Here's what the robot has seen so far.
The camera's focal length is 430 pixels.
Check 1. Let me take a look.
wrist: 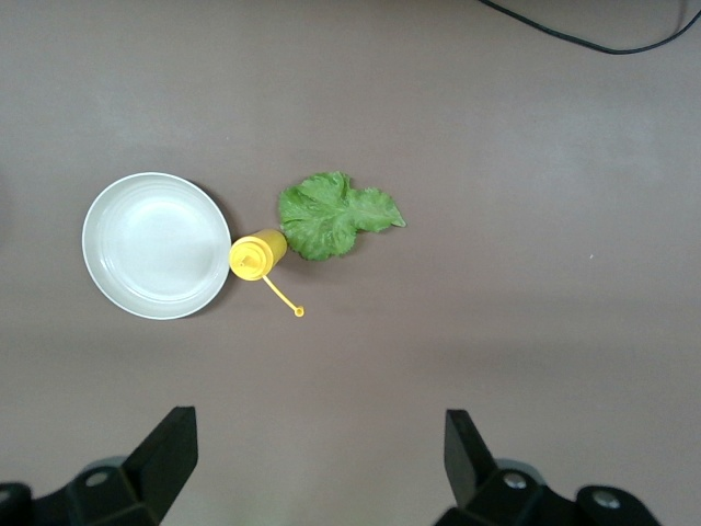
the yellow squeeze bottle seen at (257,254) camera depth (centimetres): 44.4
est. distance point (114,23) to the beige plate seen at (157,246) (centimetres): 29.0
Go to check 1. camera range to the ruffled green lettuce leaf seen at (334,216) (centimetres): 57.5
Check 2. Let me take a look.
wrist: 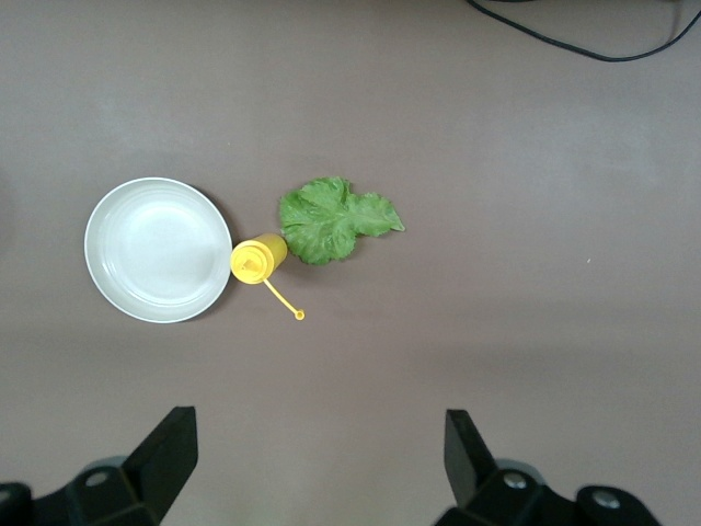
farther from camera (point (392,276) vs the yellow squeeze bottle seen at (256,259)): point (392,276)
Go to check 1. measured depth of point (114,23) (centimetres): 54.0
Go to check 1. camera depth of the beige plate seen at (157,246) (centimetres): 58.5
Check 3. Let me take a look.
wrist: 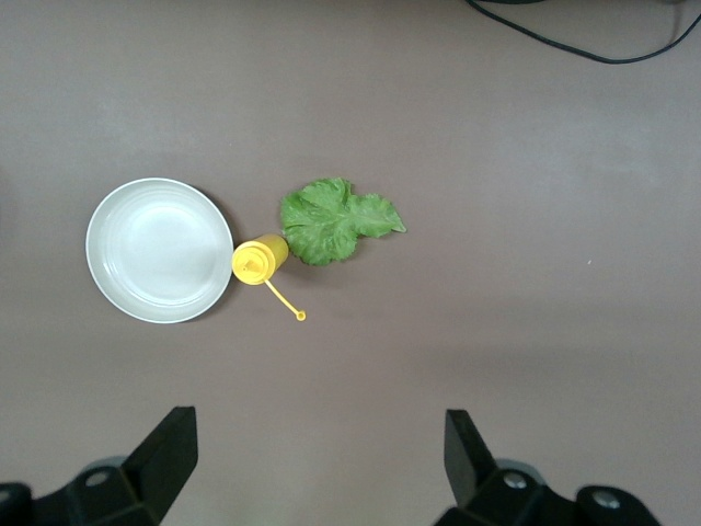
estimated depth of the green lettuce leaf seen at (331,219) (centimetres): 58.2
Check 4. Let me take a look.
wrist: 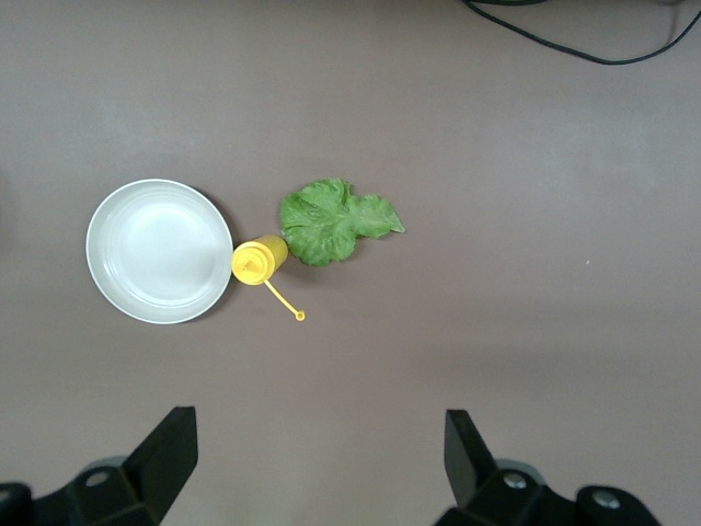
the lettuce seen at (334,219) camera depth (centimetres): 58.5
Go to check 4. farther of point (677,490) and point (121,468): point (677,490)
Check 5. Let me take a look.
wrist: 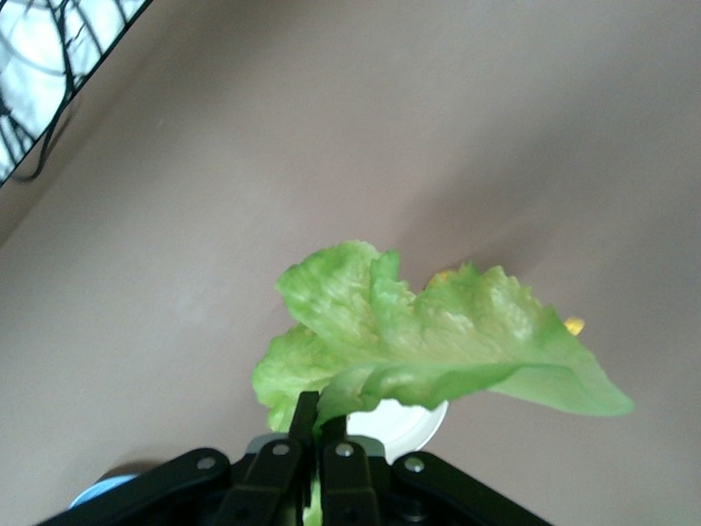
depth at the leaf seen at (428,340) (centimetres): 15.6
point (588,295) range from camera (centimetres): 47.7
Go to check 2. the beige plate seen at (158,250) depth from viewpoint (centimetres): 59.1
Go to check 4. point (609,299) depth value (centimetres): 62.4
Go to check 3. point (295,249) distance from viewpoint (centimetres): 59.7
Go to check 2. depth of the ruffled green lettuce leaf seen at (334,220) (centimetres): 58.1
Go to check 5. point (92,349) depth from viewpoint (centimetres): 50.2
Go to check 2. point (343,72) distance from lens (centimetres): 56.4
